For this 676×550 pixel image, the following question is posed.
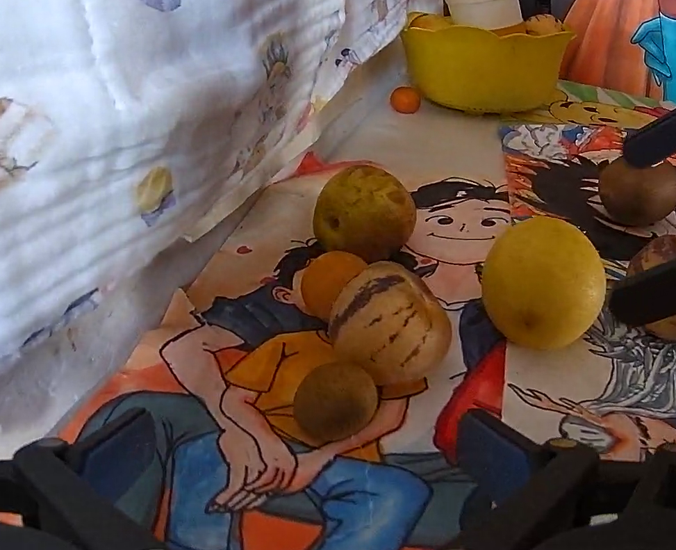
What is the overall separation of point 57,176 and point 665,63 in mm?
1025

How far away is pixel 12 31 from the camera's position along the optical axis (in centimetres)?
8.4

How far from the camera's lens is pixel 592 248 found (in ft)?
0.67

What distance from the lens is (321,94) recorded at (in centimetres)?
33.2

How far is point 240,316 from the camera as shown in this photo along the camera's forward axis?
9.56 inches

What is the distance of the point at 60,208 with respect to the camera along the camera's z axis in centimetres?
10.7

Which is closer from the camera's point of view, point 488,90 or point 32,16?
point 32,16

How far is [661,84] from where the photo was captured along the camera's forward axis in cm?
79.1

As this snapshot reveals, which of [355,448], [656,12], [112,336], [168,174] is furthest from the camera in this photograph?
[656,12]

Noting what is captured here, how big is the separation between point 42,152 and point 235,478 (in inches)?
4.61

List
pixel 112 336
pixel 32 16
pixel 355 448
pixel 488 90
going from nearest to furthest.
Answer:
pixel 32 16 → pixel 355 448 → pixel 112 336 → pixel 488 90

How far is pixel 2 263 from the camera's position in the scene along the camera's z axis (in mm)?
97

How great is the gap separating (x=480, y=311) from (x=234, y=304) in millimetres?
121

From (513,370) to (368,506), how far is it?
91mm

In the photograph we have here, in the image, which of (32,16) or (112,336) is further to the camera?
(112,336)

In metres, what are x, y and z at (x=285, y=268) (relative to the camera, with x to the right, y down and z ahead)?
(-0.028, -0.004, 0.277)

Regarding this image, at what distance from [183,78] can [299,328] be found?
0.13m

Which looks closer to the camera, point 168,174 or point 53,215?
point 53,215

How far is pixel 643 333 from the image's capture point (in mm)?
220

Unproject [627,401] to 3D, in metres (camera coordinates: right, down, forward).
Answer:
(0.119, 0.051, 0.183)

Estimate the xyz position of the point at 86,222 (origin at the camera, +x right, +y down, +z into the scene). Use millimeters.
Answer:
(-63, -14, 118)

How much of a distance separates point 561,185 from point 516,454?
0.32 m

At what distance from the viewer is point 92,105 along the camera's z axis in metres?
0.11
